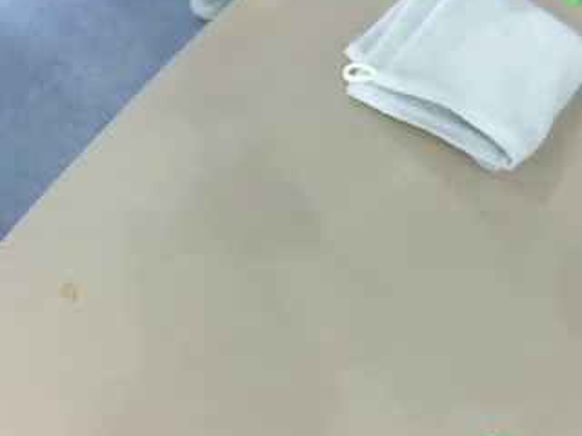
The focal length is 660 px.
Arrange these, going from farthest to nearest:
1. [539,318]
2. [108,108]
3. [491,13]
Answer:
[108,108] → [491,13] → [539,318]

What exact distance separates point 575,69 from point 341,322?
34.1 centimetres

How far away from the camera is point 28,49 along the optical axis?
180.5cm

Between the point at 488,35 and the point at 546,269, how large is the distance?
24.1 cm

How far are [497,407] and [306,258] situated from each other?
221 mm

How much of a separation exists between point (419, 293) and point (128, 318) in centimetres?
27.9

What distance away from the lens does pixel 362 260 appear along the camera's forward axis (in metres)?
0.598

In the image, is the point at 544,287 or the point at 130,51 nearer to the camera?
the point at 544,287

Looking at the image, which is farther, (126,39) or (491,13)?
(126,39)

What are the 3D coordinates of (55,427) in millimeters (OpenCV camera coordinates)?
(-238, 208, 611)

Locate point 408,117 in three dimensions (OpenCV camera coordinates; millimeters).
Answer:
(112, -98, 622)

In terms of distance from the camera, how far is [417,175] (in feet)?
1.996

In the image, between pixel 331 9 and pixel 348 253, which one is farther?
pixel 331 9

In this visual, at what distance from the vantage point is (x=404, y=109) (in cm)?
62.5

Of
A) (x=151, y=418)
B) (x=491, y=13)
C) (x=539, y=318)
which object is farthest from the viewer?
(x=491, y=13)

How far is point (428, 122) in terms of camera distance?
618 mm

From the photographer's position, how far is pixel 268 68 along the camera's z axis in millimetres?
661

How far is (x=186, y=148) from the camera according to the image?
0.656 meters

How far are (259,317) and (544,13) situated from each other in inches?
16.43

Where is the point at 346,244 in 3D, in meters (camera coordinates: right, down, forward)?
(0.051, 0.024, 0.604)

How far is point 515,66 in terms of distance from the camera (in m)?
0.617

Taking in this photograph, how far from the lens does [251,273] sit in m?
0.613

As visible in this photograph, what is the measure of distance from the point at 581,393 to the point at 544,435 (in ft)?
0.164
